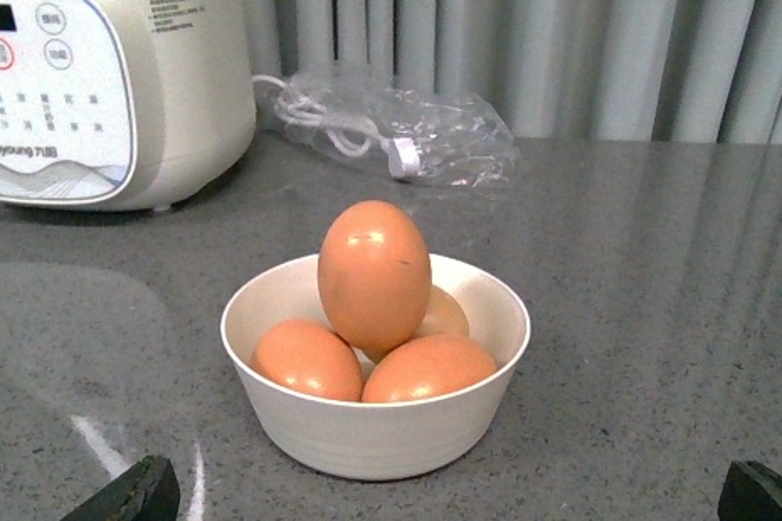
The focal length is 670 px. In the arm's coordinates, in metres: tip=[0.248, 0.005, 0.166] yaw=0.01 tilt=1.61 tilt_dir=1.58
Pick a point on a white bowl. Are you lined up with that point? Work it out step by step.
White bowl: at (374, 429)
Spot straight below the gripper: below the image
Gap right in the image ~ -0.013 m
Gap up in the image ~ 0.101 m
Image right, in the arm's axes = (cos(yaw), sin(yaw)) = (cos(0.01), sin(0.01)) = (1.000, 0.010)
Image up, in the arm's axes = (-sin(yaw), cos(yaw)) = (-0.010, 1.000)
Move = gap right * image right + gap up * image up = -0.013 * (1.000, 0.010) + 0.101 * (-0.010, 1.000) = (-0.014, 0.101) m
Target = tip + move = (0.248, 0.005) + (-0.014, 0.101) = (0.234, 0.106) m
Distance to move = sqrt((-0.014)**2 + 0.101**2) = 0.102 m
Lined up (within 0.02 m)? 0.102 >= 0.02, so no
